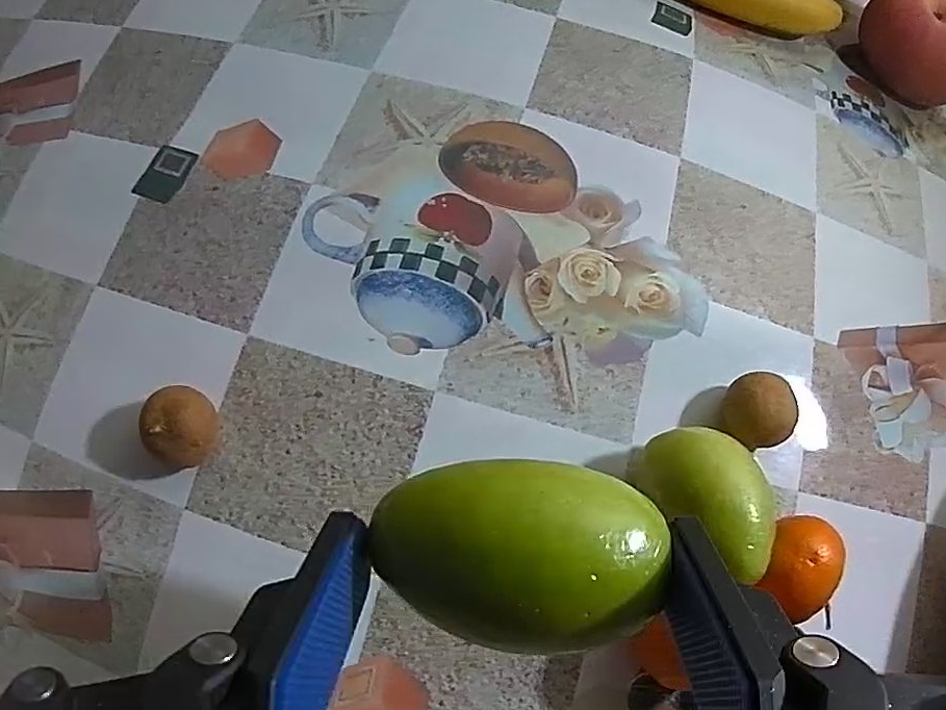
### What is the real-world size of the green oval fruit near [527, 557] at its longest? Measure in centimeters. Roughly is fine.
About 5cm.

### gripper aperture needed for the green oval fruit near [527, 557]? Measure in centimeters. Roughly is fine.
About 3cm.

